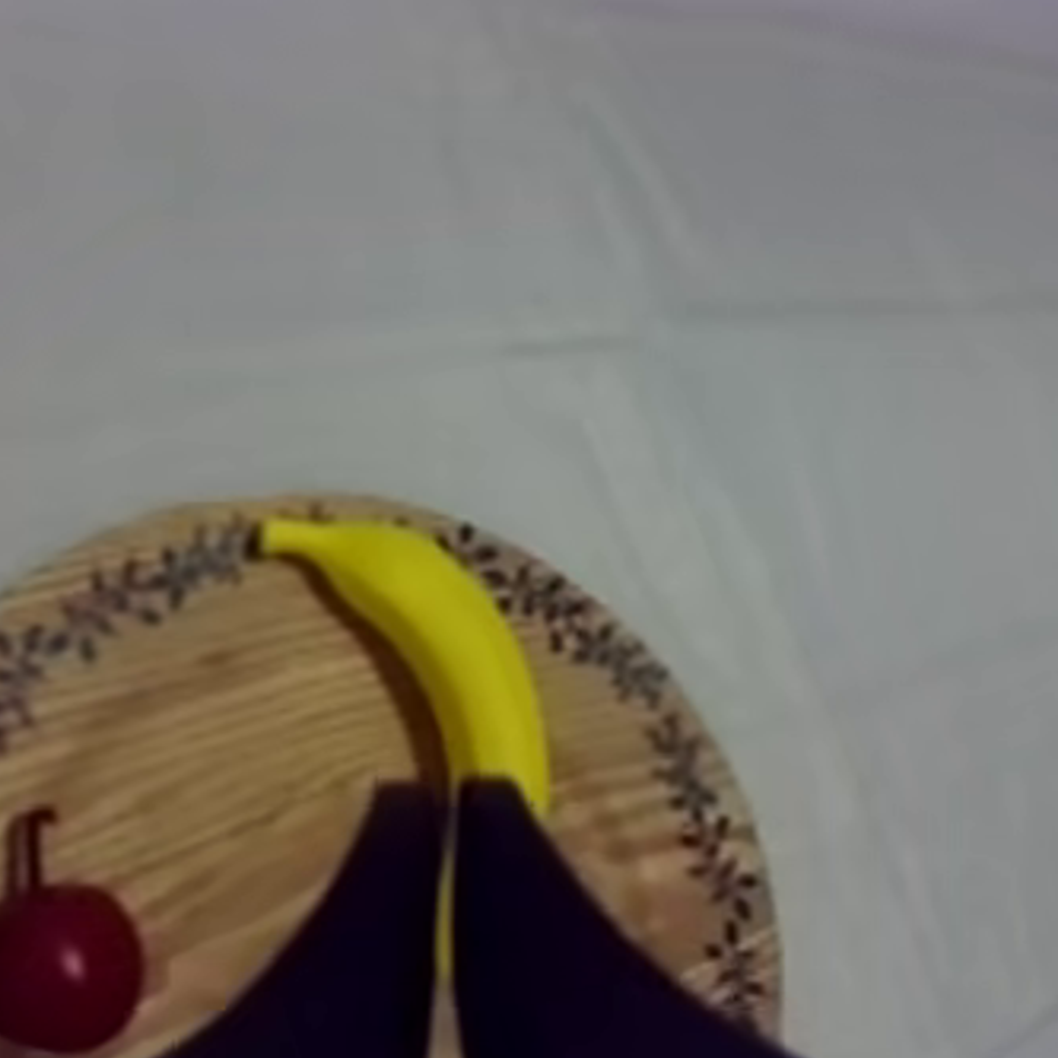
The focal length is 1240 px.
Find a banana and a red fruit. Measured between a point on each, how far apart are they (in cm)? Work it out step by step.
Banana: at (389, 567), depth ~ 39.7 cm
Red fruit: at (55, 967), depth ~ 31.4 cm
Offset in the image plane ~ 14.2 cm
Depth offset = 39.7 - 31.4 = 8.3 cm
Total distance = sqrt(offset in the image plane**2 + depth offset**2) = sqrt(14.2**2 + 8.3**2) = 16.4 cm
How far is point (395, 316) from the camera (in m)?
0.481
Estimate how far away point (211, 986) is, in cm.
36.9
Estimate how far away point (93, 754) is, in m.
0.374
